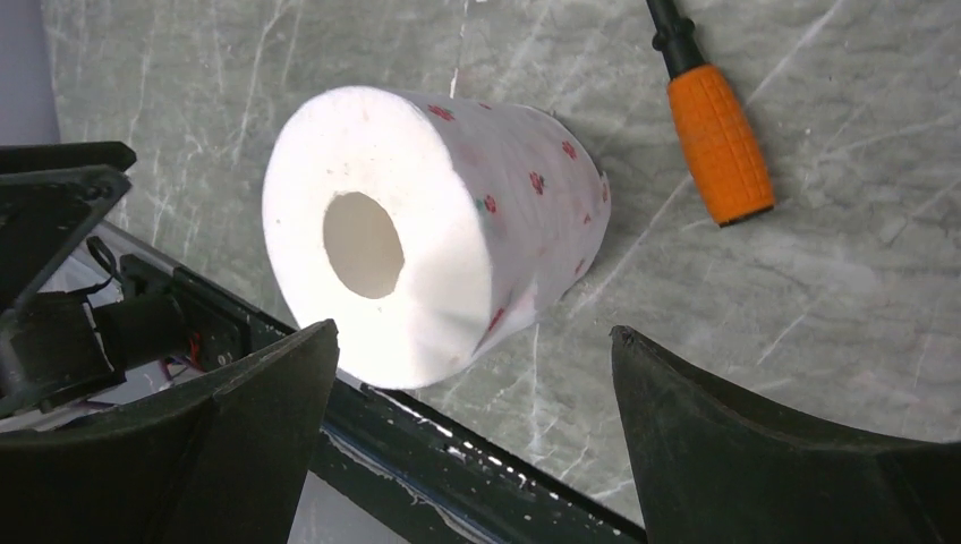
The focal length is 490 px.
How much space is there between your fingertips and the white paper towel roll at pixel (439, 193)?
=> about 4 centimetres
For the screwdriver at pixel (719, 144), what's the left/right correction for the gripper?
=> right: 9 centimetres
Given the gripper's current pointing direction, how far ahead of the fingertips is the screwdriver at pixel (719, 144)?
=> about 8 centimetres
